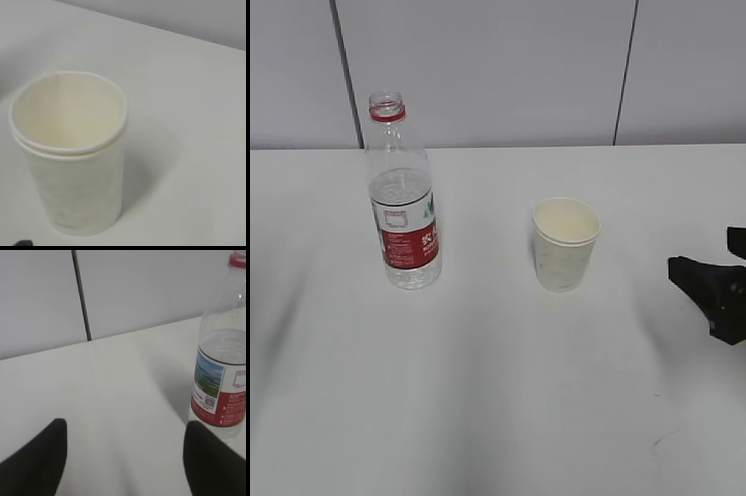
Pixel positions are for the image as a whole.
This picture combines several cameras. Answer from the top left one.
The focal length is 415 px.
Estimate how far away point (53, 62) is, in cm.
43.9
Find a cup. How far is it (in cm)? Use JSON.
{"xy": [71, 153], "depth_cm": 21.0}
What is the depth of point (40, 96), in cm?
25.4
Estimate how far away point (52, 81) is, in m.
0.258
